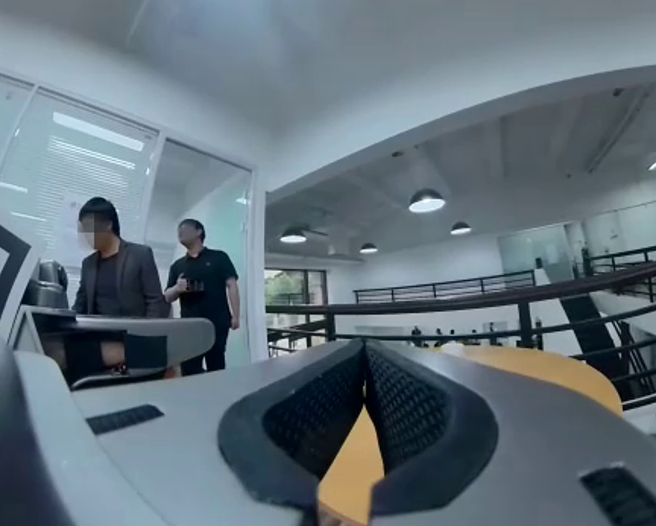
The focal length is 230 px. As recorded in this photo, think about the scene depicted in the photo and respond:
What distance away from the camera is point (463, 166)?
395.2 cm

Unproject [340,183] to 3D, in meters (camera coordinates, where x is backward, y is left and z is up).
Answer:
(-4.749, -0.251, 1.715)

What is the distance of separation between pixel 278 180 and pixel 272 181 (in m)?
0.10

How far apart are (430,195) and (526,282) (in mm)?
4481

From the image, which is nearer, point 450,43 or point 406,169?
point 450,43

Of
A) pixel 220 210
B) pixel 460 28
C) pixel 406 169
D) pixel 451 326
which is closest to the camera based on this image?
pixel 460 28

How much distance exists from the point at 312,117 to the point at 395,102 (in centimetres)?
95.2

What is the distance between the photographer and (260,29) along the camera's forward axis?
157.0cm

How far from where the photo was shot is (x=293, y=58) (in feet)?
6.31

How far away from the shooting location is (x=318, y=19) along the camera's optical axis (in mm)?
1496

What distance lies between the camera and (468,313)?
5710 millimetres

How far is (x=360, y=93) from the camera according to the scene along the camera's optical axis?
5.440ft

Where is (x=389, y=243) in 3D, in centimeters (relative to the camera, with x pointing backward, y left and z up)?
(-687.8, -188.9, 57.0)

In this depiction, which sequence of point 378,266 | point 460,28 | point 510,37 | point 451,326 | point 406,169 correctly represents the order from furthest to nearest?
point 378,266 > point 451,326 > point 406,169 > point 460,28 > point 510,37

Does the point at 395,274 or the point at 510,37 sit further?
the point at 395,274

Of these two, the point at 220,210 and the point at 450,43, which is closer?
the point at 450,43

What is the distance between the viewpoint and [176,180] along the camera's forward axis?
5.557ft

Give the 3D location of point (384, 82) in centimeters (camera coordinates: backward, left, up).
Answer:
(-149.5, -42.4, 147.2)

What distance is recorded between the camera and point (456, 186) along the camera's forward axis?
472.6cm

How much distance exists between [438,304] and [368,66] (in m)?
2.10

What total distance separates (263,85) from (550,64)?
9.115 feet

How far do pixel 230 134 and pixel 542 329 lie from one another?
288.9cm

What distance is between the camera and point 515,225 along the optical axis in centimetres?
460.9
